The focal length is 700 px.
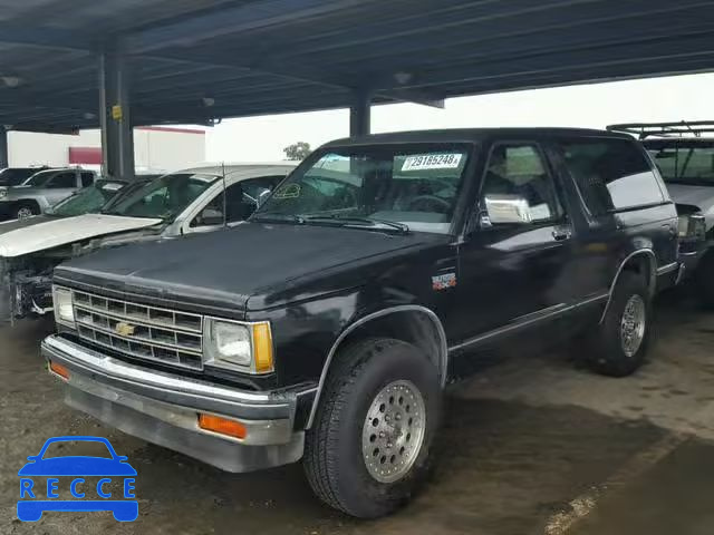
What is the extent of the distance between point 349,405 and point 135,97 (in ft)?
80.9

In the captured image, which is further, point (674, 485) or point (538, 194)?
point (538, 194)

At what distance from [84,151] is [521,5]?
1895 inches

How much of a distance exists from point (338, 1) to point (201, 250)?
9072 millimetres

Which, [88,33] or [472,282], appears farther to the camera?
[88,33]

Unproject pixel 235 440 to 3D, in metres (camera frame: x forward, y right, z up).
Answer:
(2.96, -0.51, -0.73)

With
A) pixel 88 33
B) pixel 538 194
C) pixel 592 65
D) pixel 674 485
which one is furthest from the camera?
pixel 592 65

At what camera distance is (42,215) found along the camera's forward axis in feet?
27.2

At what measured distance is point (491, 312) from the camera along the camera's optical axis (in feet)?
13.0

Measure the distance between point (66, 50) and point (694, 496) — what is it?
649 inches

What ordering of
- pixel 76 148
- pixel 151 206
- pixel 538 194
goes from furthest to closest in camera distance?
1. pixel 76 148
2. pixel 151 206
3. pixel 538 194

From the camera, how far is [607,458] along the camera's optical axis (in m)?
4.05

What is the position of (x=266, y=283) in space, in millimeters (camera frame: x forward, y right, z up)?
(3037, -395, -70)

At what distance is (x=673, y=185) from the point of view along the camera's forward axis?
834cm

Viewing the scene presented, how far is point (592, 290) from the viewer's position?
483cm

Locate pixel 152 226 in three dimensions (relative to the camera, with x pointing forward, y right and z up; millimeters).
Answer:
(6676, -1953, 388)

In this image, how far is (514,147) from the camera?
4.38 meters

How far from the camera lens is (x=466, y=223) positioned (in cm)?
384

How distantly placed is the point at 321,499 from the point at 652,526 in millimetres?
1560

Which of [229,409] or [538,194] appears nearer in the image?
[229,409]

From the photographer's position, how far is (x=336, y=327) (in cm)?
312

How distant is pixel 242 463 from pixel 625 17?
40.2ft

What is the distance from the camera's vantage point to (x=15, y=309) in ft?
20.2
